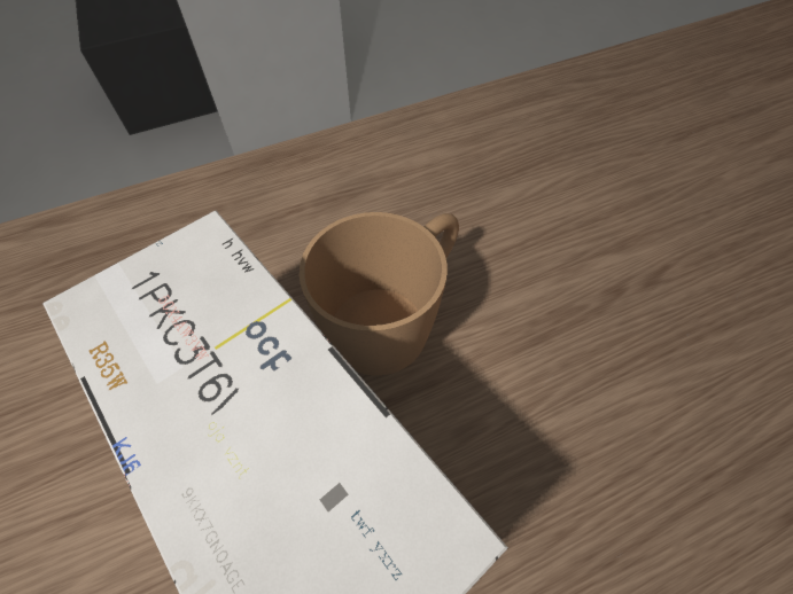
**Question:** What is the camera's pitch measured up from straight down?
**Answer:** Approximately 33 deg.

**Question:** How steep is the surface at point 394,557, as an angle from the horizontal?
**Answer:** Approximately 0 deg.

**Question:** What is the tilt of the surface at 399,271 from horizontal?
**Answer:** Approximately 83 deg.

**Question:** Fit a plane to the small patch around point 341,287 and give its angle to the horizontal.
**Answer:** Approximately 83 deg.

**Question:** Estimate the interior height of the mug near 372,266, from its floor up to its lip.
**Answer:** Approximately 7.0cm.

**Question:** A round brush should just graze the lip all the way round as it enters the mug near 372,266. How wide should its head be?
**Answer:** Approximately 7.7cm.

